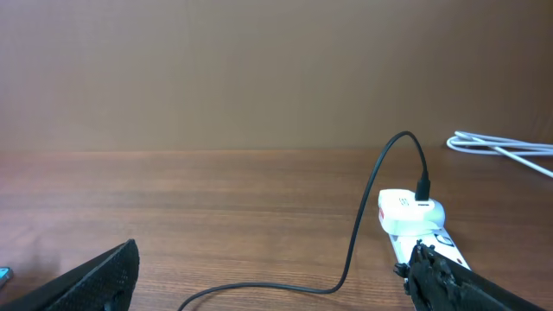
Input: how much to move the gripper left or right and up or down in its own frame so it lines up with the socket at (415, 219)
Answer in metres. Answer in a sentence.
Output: It's 0.160 m to the right and 0.128 m down in the gripper's frame.
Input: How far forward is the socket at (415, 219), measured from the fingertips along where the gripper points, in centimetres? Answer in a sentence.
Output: The forward distance from the fingertips along the tool axis to the socket at (415, 219) is 18.7 cm.
